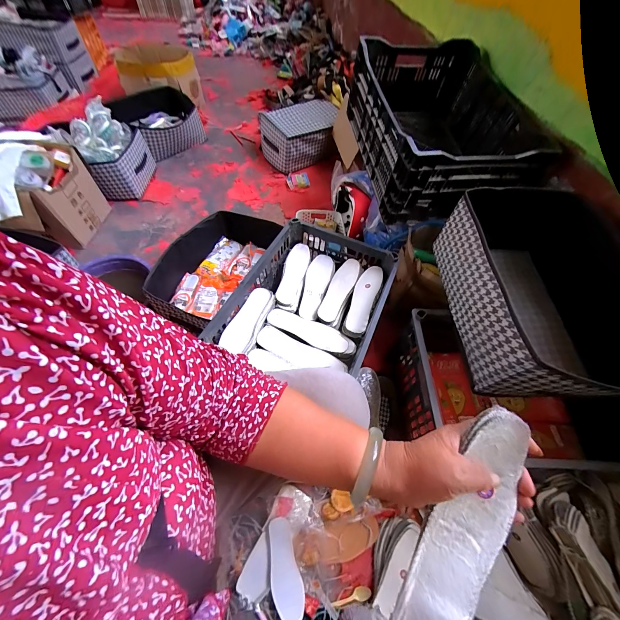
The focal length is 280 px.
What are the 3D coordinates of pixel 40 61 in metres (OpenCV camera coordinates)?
(-1.728, -1.591, 1.797)

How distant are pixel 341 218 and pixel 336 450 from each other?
1.039 meters

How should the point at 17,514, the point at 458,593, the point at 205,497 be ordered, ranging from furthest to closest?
the point at 205,497, the point at 458,593, the point at 17,514

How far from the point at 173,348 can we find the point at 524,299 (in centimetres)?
80.7

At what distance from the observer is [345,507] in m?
0.660

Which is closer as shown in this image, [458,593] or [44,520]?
[44,520]

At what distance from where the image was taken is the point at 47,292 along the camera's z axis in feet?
0.493

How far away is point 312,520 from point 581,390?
23.41 inches

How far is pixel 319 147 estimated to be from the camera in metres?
1.417

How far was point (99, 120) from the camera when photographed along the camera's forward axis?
49.25 inches

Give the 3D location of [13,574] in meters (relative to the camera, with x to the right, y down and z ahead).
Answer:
(-0.132, 0.118, 0.125)

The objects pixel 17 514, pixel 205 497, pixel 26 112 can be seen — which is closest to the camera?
pixel 17 514

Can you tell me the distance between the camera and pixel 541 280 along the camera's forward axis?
74.7 cm

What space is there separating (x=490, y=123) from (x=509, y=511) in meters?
1.100

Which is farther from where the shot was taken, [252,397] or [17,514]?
[252,397]

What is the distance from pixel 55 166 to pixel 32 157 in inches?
2.60

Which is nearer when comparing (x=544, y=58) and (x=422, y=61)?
(x=544, y=58)

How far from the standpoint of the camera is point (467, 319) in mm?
607

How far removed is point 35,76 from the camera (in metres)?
1.790

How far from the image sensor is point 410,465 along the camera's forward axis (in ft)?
0.832

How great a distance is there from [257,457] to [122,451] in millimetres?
149

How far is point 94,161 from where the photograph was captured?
3.978 ft

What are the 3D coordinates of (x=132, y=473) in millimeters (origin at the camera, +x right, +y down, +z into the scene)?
(-119, 110, 189)
